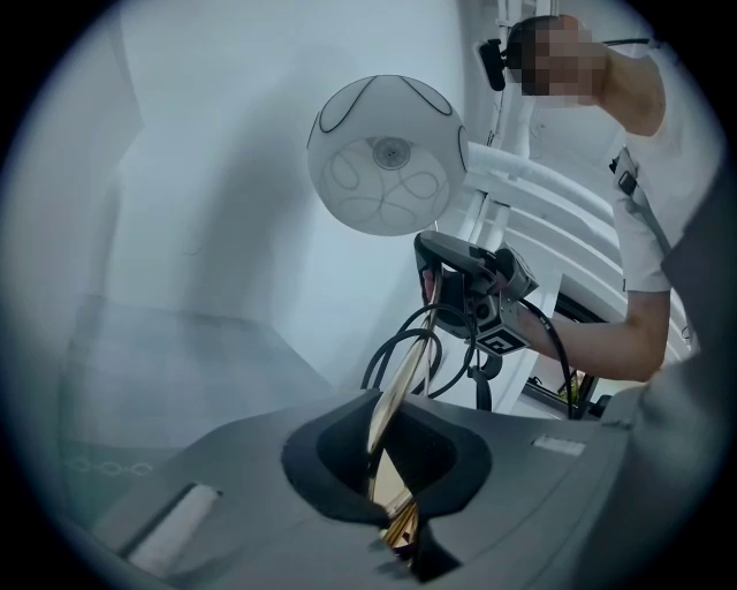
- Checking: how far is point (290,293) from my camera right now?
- Maybe 46.3 cm.
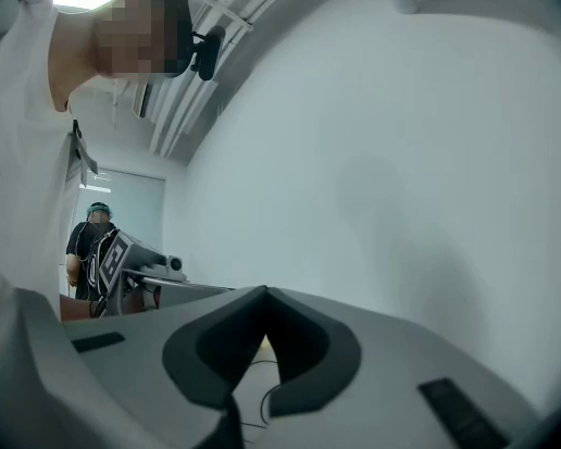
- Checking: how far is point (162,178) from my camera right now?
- Maybe 183.8 cm.
